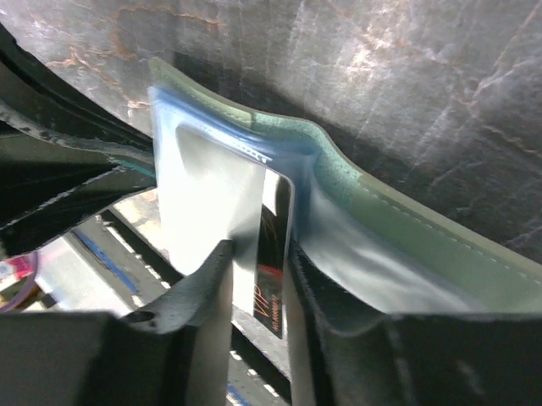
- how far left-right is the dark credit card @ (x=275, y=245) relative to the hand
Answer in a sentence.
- My estimate is 0.006 metres right.
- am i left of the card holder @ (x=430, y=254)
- Yes
